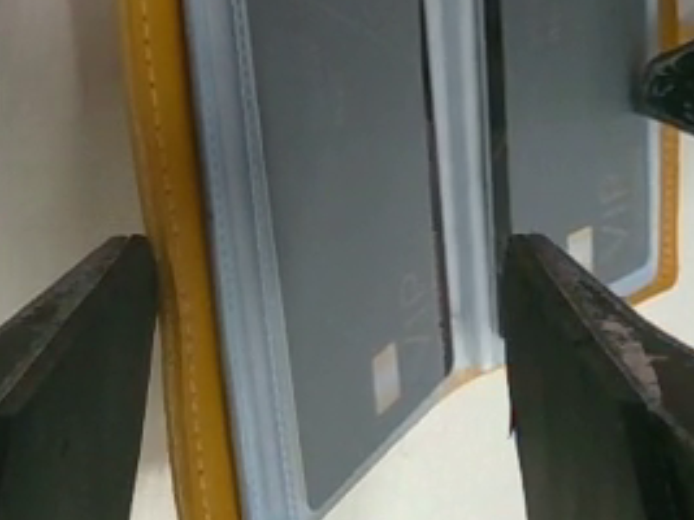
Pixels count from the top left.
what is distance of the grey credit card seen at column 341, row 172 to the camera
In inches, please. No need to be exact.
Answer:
7in.
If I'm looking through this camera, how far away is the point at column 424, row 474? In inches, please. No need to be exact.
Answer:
9in.
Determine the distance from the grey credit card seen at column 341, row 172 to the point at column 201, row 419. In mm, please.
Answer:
44mm.
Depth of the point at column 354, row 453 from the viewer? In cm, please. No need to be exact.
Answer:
19cm.
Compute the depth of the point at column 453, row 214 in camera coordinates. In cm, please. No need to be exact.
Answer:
20cm.
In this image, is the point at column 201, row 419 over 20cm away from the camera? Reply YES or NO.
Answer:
NO.
